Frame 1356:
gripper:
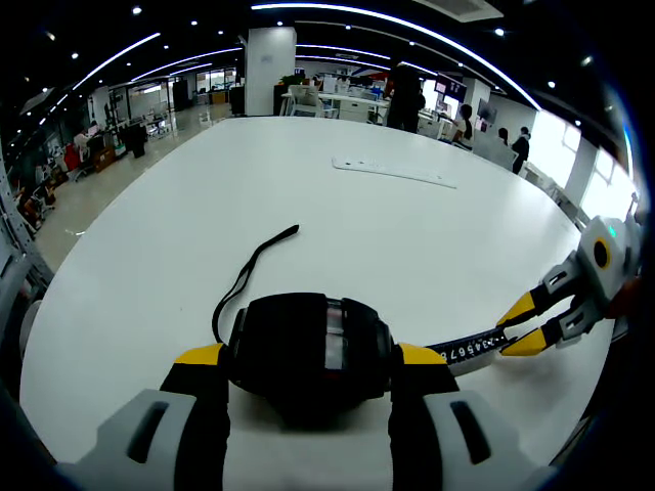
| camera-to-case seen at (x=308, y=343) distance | 8.1 cm |
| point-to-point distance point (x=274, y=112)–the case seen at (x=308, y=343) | 510.4 cm |
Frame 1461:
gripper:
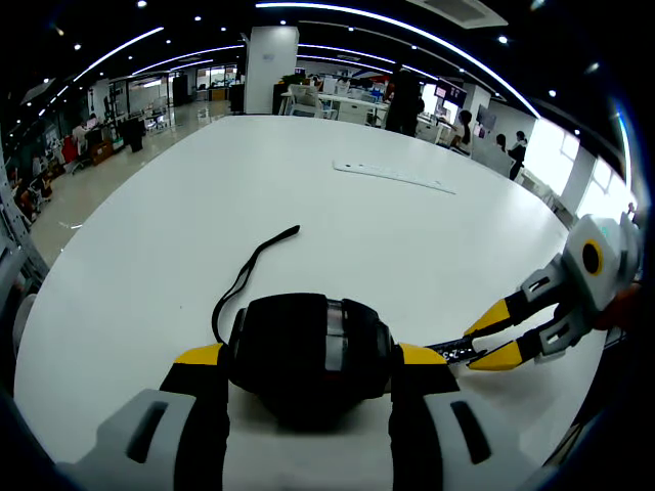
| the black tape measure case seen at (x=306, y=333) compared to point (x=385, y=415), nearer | the black tape measure case seen at (x=306, y=333) |
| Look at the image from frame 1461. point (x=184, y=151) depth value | 41.9 cm |
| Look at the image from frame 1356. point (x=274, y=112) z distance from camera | 402.6 cm |
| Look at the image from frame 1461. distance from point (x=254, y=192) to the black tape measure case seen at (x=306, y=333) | 26.4 cm |
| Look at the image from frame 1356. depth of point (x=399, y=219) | 29.1 cm |
